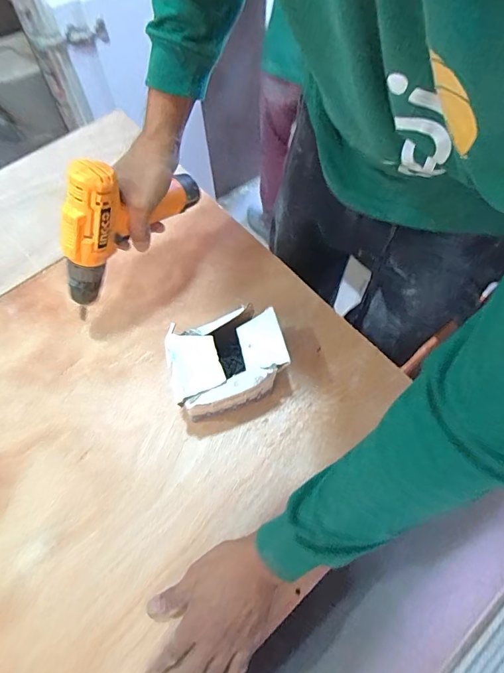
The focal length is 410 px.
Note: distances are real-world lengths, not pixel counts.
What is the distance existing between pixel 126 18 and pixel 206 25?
118.7 cm

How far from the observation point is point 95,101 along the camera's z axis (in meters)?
1.427

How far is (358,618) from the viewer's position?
579mm

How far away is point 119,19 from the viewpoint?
1.299m

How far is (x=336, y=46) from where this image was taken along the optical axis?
0.276 metres

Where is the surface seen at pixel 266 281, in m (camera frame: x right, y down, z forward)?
(0.024, -0.088, 0.656)

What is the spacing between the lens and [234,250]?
679mm

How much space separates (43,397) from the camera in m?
0.582

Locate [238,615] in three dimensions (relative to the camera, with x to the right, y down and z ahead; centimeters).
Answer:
(-1.4, 29.3, 42.8)

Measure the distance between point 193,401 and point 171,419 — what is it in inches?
4.19

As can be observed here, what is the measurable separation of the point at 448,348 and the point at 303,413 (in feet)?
0.901

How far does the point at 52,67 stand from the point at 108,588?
1.549 m

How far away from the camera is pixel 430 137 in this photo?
26.7cm

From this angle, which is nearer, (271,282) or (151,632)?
(151,632)

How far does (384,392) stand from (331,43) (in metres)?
0.439

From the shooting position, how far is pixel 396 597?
21.77 inches

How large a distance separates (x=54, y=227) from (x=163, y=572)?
571 mm

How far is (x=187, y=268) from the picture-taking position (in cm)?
67.5

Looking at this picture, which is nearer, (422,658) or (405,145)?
(405,145)

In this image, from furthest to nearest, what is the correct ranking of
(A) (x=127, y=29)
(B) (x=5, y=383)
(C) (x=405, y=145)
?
(A) (x=127, y=29)
(B) (x=5, y=383)
(C) (x=405, y=145)

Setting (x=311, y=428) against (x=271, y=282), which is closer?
(x=311, y=428)

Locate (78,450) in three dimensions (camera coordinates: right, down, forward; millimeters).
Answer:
(-235, 155, 554)

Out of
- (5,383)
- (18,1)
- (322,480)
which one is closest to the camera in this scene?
(322,480)
